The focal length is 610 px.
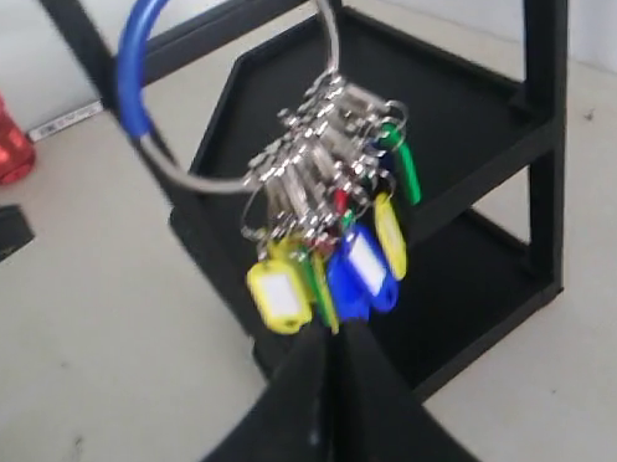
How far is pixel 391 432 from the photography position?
79 millimetres

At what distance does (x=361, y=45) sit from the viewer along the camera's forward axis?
18.40 inches

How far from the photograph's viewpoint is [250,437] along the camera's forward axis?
0.08m

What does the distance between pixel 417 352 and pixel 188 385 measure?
0.620ft

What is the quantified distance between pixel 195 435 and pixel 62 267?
0.890ft

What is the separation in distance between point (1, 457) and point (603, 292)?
0.49 metres

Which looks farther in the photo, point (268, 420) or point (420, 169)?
point (420, 169)

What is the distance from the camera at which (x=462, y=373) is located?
453mm

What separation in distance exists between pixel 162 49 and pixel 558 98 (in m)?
0.23

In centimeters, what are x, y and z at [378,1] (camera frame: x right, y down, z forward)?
(10.0, -33.1, 86.7)

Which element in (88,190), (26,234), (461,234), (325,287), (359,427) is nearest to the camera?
(359,427)

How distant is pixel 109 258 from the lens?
64.6cm

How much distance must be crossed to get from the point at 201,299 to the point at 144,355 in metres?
0.07

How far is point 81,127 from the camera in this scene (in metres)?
0.85

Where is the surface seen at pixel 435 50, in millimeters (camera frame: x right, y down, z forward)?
(89, -127, 420)

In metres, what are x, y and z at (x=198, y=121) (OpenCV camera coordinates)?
(-0.141, -0.141, 0.785)

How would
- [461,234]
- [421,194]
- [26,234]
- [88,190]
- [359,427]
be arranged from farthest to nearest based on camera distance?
[88,190]
[461,234]
[26,234]
[421,194]
[359,427]

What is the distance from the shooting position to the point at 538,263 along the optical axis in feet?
1.51

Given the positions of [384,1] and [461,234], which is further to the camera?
[384,1]

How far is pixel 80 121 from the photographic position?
33.25 inches

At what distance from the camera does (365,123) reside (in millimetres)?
257

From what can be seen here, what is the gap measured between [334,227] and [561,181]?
0.677 feet

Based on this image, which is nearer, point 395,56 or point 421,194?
point 421,194
